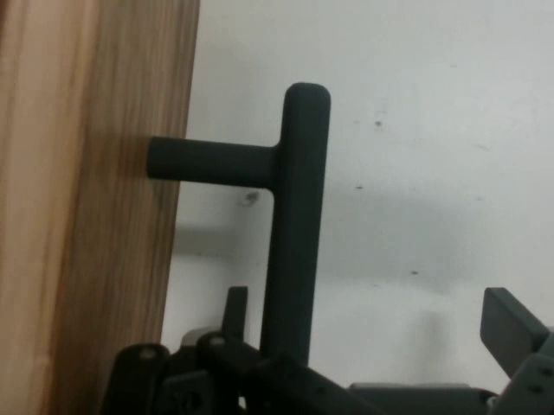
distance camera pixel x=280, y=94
0.246 m
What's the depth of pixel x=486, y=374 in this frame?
0.230 m
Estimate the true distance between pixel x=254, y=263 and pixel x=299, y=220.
0.093 m
